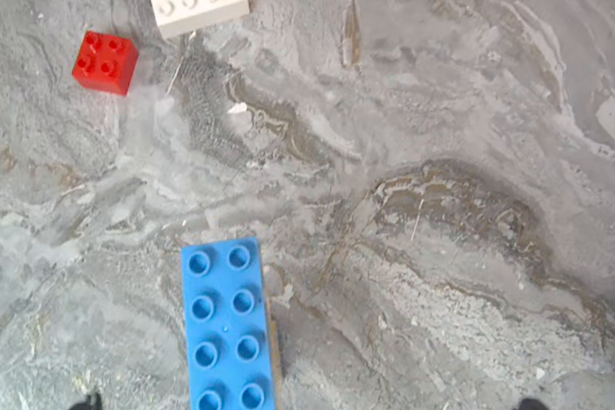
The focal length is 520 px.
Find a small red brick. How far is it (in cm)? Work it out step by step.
Pixel: (108, 53)
Edges: (79, 55), (133, 70)
Size in pixels = √((133 − 79)² + (70 − 55)²) = 56 px
Real size ≈ 3.5 cm
Depth = focal length × real size / size in pixels = 520 × 3.5 / 56 = 32.5 cm
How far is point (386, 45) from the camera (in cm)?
37.4
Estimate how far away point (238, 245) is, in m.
0.213
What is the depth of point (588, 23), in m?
0.380
